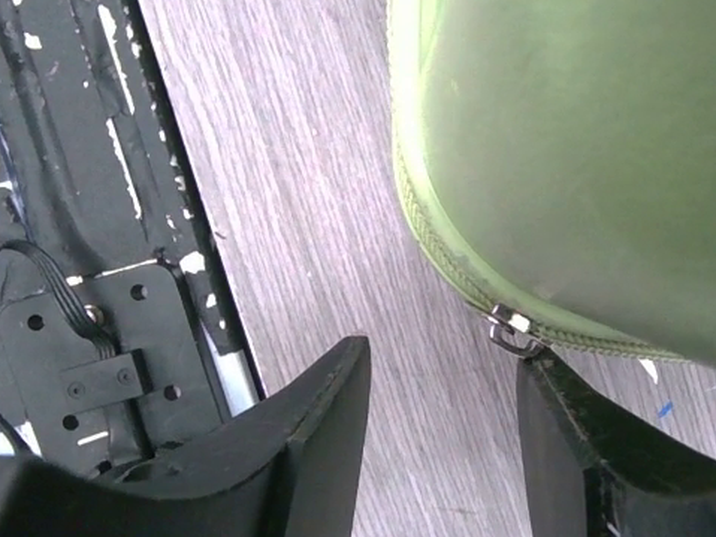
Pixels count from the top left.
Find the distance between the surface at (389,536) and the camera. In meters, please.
0.264 meters
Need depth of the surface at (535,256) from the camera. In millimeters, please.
89 millimeters
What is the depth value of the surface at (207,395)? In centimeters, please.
26.1 centimeters
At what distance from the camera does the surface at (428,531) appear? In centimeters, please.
26.2 centimeters
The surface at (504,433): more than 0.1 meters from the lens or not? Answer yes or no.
yes
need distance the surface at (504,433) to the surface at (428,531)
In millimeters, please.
51 millimeters
